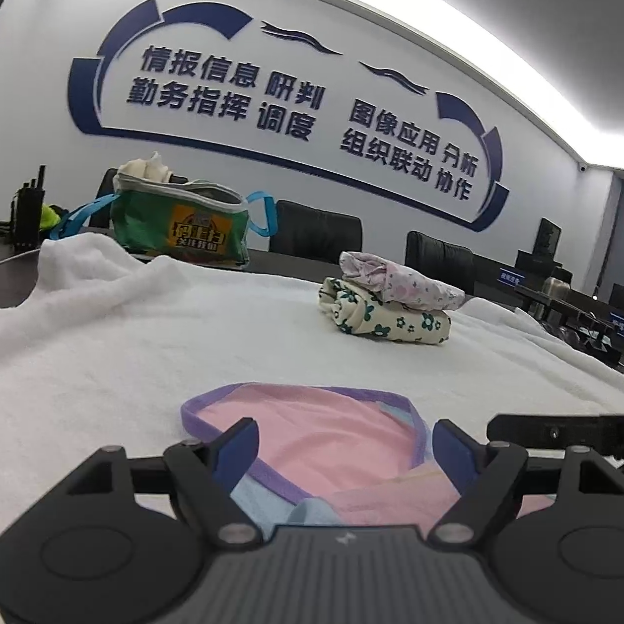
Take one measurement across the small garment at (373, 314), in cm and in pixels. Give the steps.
Actual span ≈ 20.4 cm
Endpoints: (319, 298), (447, 338)
Span in pixels = √((447 − 319)² + (338 − 298)²) = 134 px
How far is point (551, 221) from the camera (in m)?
3.76
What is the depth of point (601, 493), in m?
0.07
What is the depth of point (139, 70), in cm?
171.5
